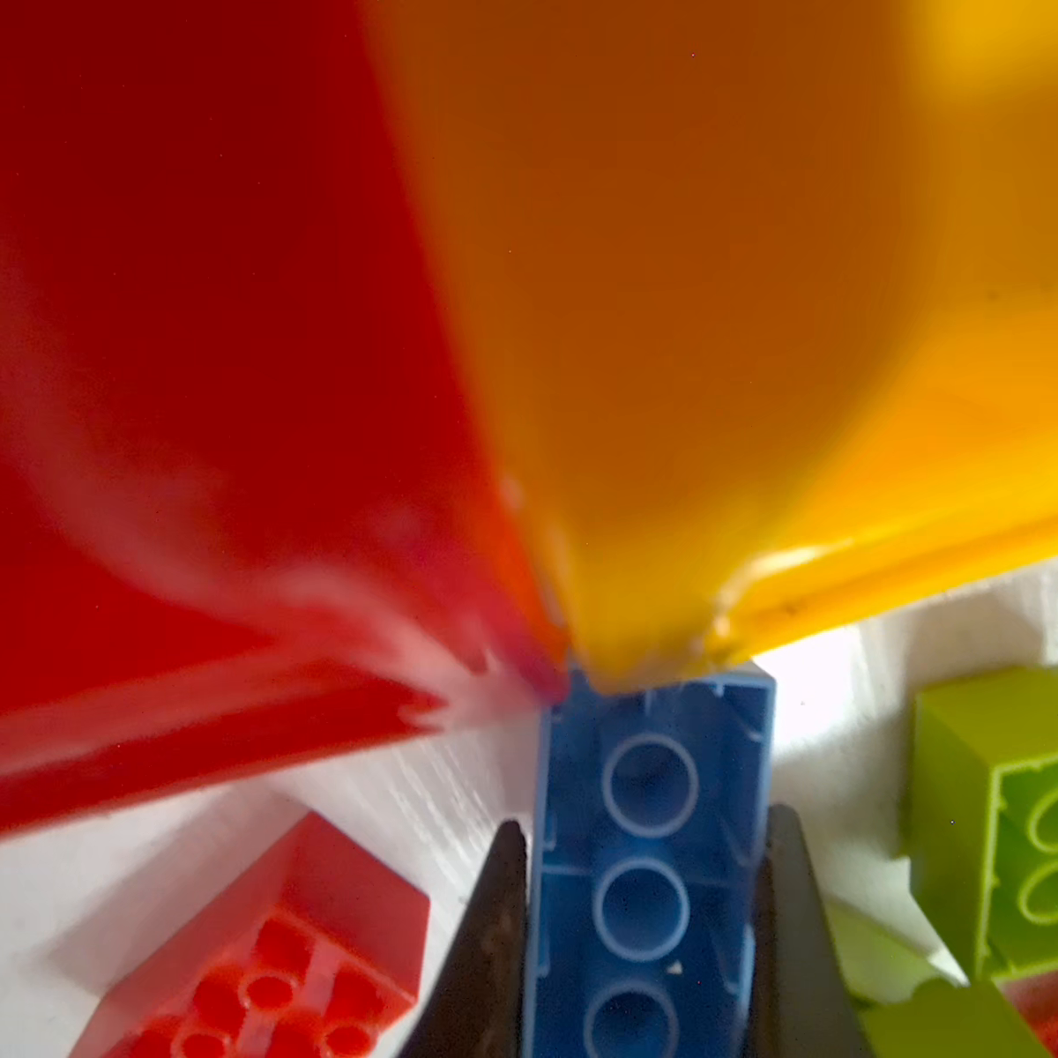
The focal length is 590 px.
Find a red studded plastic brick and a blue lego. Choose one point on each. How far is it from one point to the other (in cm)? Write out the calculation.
Red studded plastic brick: at (287, 975), depth: about 9.2 cm
Blue lego: at (651, 777), depth: about 8.2 cm
Gap across the image: about 6.4 cm
Depth gap = 9.2 - 8.2 = 1.0 cm
Total distance = sqrt(gap across the image^2 + depth gap^2) = sqrt(6.4^2 + 1.0^2) = 6.5 cm
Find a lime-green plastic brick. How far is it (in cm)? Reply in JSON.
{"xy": [1039, 751], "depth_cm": 9.6}
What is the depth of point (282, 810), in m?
0.111
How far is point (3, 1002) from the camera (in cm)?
11.9
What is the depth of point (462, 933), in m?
0.069
